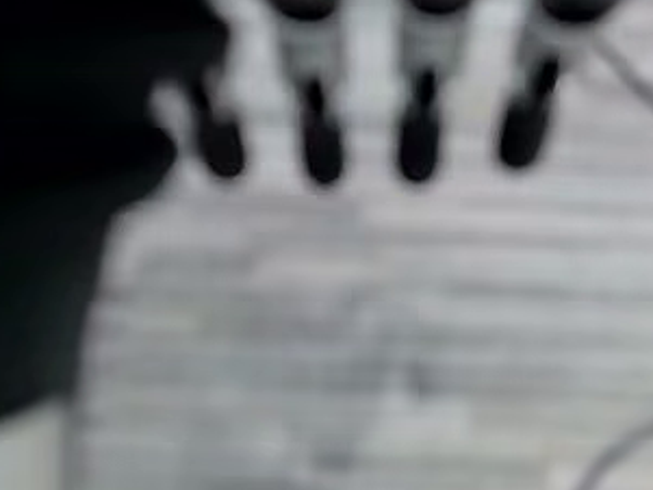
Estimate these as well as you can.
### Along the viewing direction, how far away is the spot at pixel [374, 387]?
0.615 m, roughly.

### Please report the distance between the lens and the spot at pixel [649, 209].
Estimated at 0.697 m.

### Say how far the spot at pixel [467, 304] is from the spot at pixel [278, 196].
Approximately 0.223 m.

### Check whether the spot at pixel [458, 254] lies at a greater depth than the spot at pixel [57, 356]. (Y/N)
Y.

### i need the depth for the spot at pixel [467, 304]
Depth: 0.651 m.

